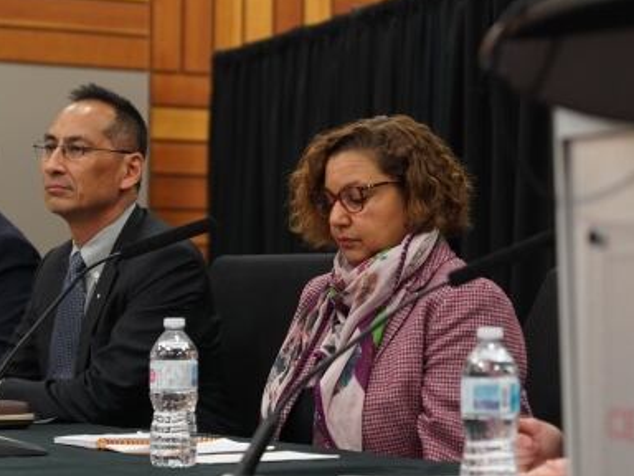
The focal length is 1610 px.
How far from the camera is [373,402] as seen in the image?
2862 millimetres

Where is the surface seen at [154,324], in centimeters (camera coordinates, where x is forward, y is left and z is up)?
(332, 34, -18)

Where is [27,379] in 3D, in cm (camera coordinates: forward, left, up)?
(366, 66, -32)

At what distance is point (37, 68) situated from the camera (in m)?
7.12

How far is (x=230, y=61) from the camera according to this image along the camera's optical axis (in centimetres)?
727

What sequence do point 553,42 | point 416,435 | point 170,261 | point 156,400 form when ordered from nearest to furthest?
point 553,42, point 156,400, point 416,435, point 170,261

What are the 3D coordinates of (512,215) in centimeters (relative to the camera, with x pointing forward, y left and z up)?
(460, -56, 6)

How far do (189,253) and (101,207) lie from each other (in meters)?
0.32

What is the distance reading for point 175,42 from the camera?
7430 mm

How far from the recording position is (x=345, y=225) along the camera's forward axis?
3.06 metres

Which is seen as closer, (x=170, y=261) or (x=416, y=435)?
(x=416, y=435)

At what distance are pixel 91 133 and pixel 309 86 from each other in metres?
3.02

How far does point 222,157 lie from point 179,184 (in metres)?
0.32

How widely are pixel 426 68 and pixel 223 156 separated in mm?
1847

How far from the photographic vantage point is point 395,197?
3065 mm

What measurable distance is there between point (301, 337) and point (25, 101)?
163 inches

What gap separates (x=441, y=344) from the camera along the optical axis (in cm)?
283

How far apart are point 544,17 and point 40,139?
19.7 feet

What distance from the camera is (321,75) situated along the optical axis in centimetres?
655

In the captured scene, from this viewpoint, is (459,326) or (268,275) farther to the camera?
(268,275)

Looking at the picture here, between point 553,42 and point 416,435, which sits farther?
point 416,435

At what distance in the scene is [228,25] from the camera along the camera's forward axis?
7.51 meters

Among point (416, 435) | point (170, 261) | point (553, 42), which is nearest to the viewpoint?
point (553, 42)
